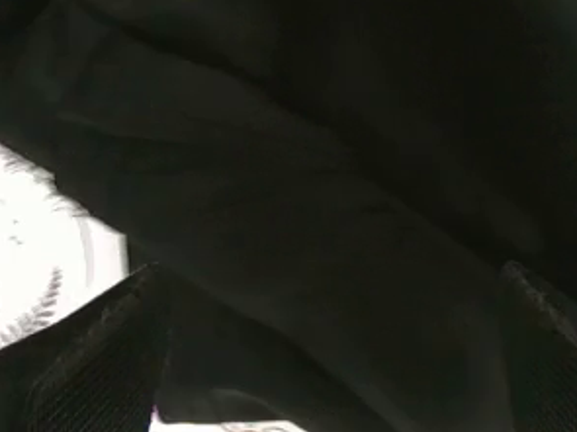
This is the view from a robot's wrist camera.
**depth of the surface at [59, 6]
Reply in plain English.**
I'd say 0.187 m.

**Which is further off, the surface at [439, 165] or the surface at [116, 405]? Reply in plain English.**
I'd go with the surface at [439, 165].

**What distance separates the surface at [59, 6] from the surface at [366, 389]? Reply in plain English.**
About 0.120 m.

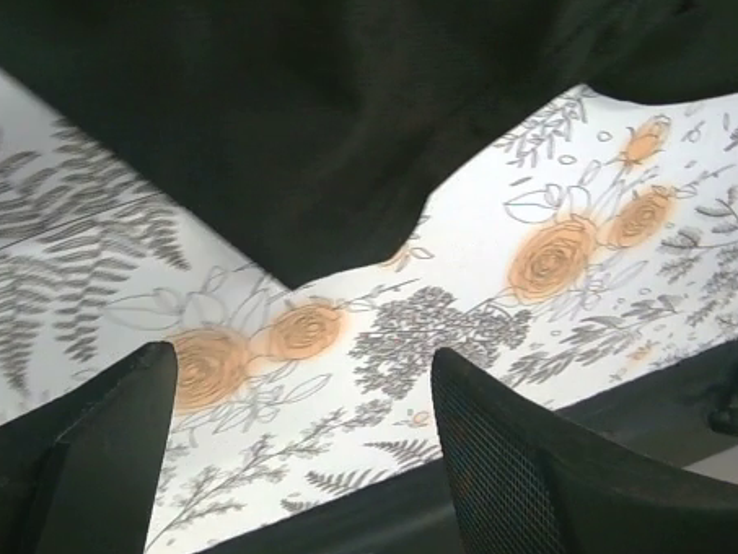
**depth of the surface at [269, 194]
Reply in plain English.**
I'd say 0.181 m.

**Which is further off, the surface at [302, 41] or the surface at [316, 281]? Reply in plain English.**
I'd go with the surface at [316, 281].

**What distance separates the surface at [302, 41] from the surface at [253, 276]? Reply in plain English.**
About 0.078 m.

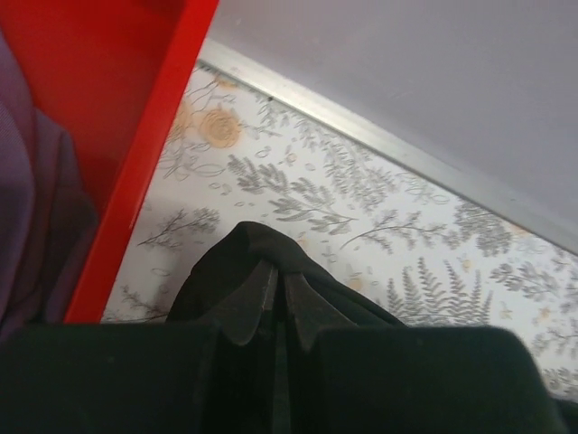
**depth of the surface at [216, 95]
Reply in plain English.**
I'd say 0.246 m.

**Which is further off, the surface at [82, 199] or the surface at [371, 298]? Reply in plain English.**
I'd go with the surface at [371, 298].

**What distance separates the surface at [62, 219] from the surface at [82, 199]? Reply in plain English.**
About 0.015 m.

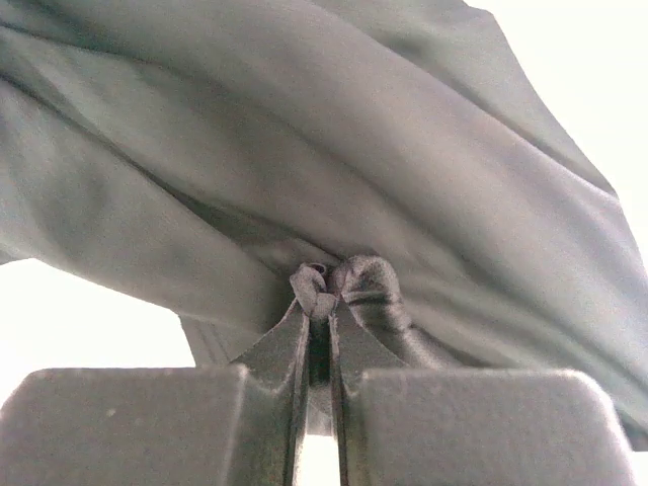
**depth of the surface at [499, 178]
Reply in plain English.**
I'd say 0.149 m.

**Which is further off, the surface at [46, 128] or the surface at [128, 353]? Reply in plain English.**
I'd go with the surface at [128, 353].

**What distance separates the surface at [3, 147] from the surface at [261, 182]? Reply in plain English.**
About 0.094 m.

